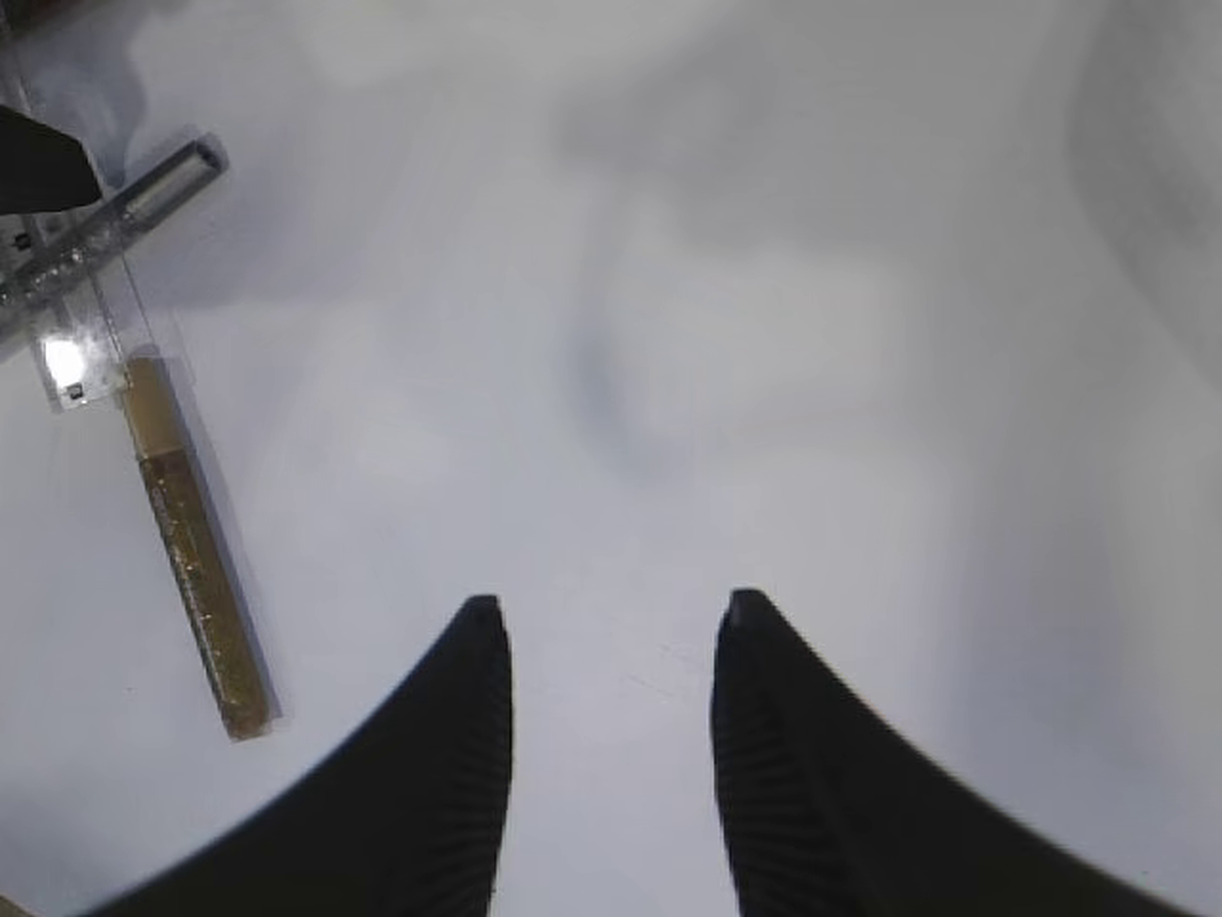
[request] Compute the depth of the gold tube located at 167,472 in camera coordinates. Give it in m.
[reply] 0.305
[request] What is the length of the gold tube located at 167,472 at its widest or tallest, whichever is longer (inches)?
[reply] 5.1
